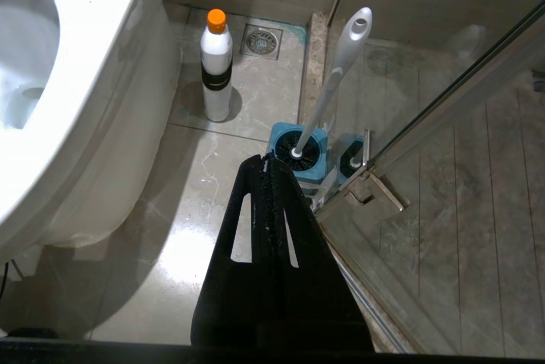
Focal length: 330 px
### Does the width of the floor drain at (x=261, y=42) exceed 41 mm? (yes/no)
Yes.

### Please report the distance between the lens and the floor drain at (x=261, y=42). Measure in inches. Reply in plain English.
In camera coordinates, the floor drain at (x=261, y=42) has a depth of 33.8 in.

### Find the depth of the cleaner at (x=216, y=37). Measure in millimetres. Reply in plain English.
From the viewpoint of this photo, the cleaner at (x=216, y=37) is 560 mm away.

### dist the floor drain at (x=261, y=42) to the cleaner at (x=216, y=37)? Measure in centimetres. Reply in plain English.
The cleaner at (x=216, y=37) lies at a distance from the floor drain at (x=261, y=42) of about 33.7 cm.

